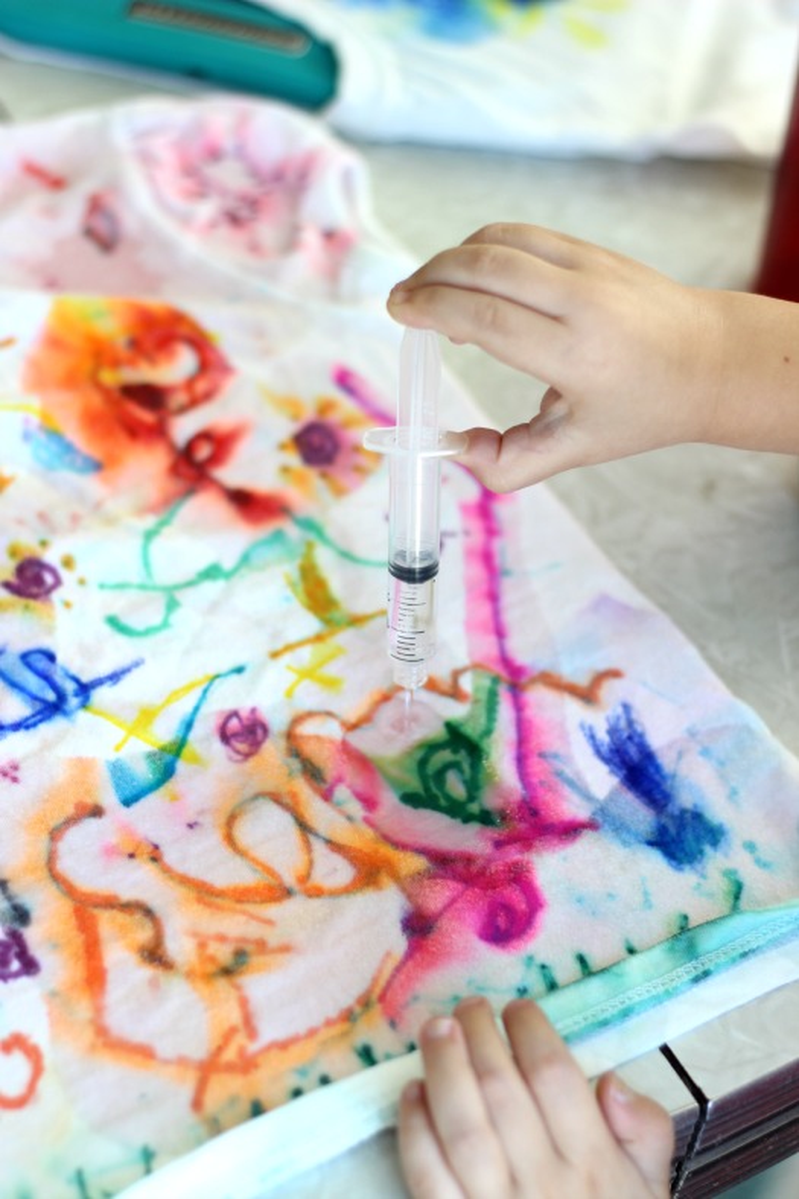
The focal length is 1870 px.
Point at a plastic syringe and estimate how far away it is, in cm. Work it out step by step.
Position in the image: (413, 505)
Edge pixels: (410, 688), (419, 332)
Apparent size = sqrt((419 - 410)**2 + (688 - 332)**2) = 356 px
True size ~ 11.0 cm
Distance from the camera = focal length * true size / apparent size = 1870 * 11.0 / 356 = 57.8 cm
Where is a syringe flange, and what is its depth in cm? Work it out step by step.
Position in the image: (404, 446)
Edge pixels: (364, 440), (466, 445)
Apparent size = sqrt((466 - 364)**2 + (445 - 440)**2) = 102 px
True size ~ 3.1 cm
Distance from the camera = focal length * true size / apparent size = 1870 * 3.1 / 102 = 56.8 cm
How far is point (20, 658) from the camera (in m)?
0.62
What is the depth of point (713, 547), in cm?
71.6
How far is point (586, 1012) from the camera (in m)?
0.55
